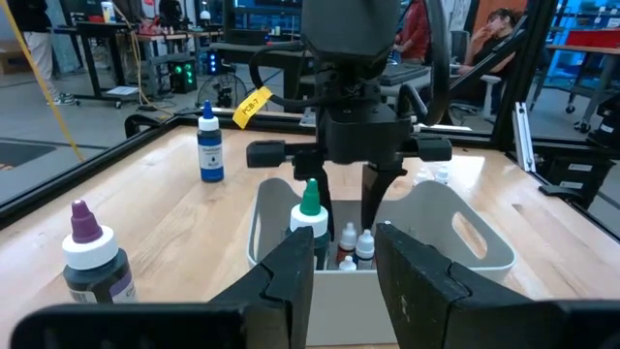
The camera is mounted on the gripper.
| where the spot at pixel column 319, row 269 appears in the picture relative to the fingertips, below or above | below |
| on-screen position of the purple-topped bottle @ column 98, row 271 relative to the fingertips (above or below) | below |
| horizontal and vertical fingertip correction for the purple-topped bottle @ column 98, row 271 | left by 14 cm / down by 6 cm |
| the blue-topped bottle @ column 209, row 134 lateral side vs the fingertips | left |
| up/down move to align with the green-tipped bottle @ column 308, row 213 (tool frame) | down by 5 cm |
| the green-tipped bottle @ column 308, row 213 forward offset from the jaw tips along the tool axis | 12 cm |
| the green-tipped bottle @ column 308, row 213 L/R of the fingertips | left |
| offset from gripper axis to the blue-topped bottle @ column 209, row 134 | left by 15 cm / down by 4 cm |
